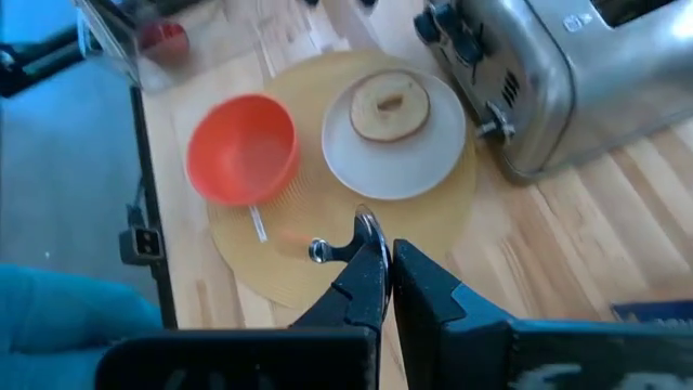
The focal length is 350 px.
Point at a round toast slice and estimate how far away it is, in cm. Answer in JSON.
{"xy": [391, 104], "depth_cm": 46.9}
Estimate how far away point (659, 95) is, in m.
0.309
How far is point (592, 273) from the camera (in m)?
0.377
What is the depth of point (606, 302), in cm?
36.6
